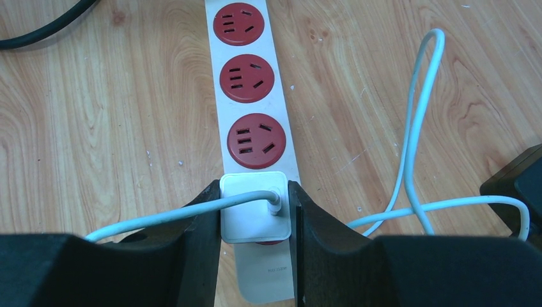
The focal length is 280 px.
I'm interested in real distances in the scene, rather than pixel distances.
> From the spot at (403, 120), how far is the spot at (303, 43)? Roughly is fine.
10 cm.
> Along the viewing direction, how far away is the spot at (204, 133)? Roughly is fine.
21 cm.
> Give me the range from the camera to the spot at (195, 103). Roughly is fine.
21 cm.
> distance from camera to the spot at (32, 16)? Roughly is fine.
23 cm.
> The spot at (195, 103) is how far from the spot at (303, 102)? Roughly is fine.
8 cm.
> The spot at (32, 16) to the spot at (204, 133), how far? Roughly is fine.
19 cm.
